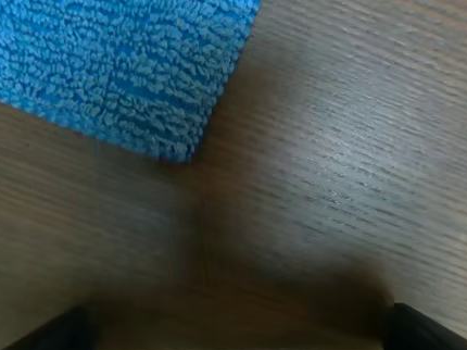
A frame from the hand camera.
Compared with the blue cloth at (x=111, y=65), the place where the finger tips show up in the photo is lower.
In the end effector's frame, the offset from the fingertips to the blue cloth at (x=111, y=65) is 3cm to the left, 7cm up and 1cm forward.
